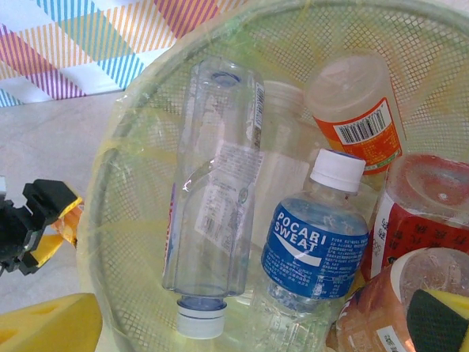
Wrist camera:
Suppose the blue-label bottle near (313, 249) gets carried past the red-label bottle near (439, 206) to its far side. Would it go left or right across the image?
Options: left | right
right

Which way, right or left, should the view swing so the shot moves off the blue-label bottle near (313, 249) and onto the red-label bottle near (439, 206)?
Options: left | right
right

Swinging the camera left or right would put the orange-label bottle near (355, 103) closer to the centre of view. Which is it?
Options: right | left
right

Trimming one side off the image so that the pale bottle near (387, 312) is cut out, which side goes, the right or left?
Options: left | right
right

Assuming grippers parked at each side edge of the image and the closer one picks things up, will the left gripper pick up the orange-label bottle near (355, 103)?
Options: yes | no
no

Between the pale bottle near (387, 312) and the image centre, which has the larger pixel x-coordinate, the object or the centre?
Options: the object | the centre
the object

